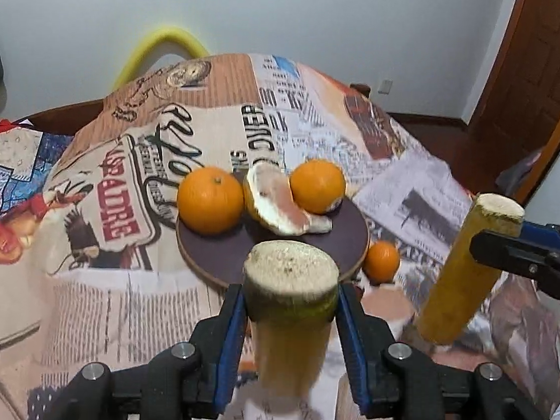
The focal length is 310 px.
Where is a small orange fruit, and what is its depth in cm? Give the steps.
Position in the image: (210, 199)
Opposite edges: (210, 166), (210, 235)
Apparent span = 235 - 166 = 69 px
Real span: about 6.6 cm
Distance from the camera = focal length * real span / apparent span = 310 * 6.6 / 69 = 29.7 cm
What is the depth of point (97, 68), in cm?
110.1
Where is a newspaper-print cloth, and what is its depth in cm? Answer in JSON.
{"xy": [82, 274], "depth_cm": 22.4}
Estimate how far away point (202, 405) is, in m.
0.062
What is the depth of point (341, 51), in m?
1.491
